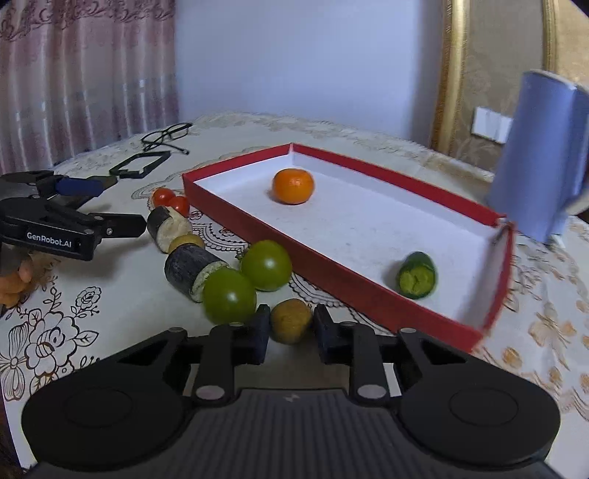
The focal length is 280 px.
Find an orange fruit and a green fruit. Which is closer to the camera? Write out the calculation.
Orange fruit: pixel (293, 185), depth ≈ 28.0 cm
Green fruit: pixel (230, 300), depth ≈ 15.1 cm
Compare the depths: 15.1 < 28.0
Closer: green fruit
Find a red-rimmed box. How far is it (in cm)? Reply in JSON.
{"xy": [367, 215], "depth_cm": 28.3}
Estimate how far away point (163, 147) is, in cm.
51.1
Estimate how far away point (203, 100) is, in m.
1.161
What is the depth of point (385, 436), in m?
0.041
